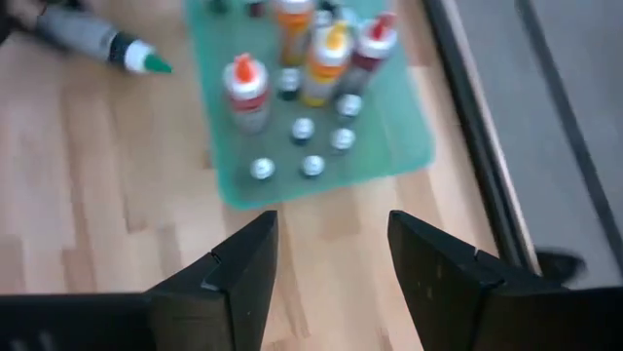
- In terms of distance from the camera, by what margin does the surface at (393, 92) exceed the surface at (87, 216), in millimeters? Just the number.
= 63
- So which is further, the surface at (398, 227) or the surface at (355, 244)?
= surface at (355, 244)
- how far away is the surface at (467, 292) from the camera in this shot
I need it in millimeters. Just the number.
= 67
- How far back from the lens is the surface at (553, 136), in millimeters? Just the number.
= 1383
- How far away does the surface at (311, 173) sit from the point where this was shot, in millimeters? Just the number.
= 292
